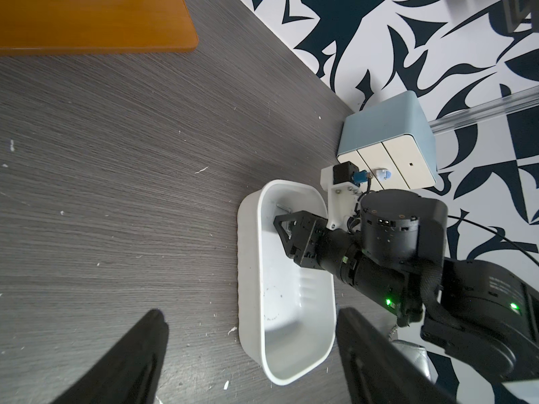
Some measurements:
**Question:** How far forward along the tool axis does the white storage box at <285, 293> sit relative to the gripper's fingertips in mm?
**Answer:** Approximately 207 millimetres.

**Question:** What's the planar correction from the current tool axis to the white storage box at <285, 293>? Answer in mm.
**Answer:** 69 millimetres to the right, 220 millimetres down.

